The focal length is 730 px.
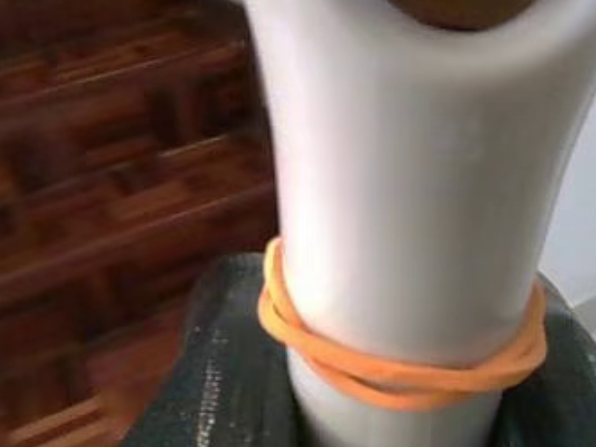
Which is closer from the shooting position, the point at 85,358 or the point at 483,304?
the point at 483,304

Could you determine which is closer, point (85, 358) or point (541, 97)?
point (541, 97)

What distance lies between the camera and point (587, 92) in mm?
71

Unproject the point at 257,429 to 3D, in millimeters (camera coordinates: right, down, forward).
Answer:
(-4, 18, 65)

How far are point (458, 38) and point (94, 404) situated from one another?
0.938 m

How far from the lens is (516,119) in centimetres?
6.4

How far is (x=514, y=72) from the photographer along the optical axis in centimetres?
6.1

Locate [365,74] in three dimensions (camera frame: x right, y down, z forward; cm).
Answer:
(0.6, -1.3, 6.2)

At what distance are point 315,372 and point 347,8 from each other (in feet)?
0.102

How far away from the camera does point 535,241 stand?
62mm

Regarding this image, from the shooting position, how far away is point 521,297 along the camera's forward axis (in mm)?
61

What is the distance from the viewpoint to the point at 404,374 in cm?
6.0

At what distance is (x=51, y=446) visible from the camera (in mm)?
881

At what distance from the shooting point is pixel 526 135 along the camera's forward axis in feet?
0.218

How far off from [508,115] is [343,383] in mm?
27
